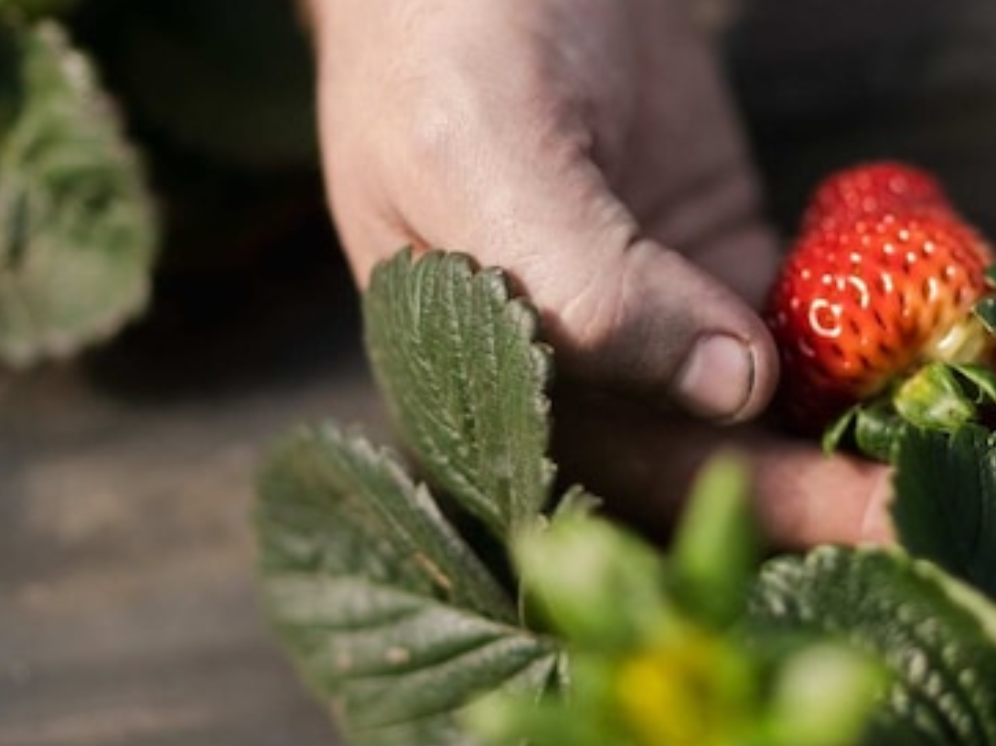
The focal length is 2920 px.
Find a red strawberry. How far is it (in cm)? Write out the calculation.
Position in the image: (876, 294)
Endpoints: (794, 426), (939, 185)
Size in the image = √((939 - 794)² + (426 - 185)²) = 281 px
Physical size ≈ 3.7 cm
Distance = focal length · physical size / size in the image = 2920 · 3.7 / 281 = 38.4 cm
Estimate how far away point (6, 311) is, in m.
0.49
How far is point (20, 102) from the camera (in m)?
0.49
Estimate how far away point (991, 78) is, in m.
0.55
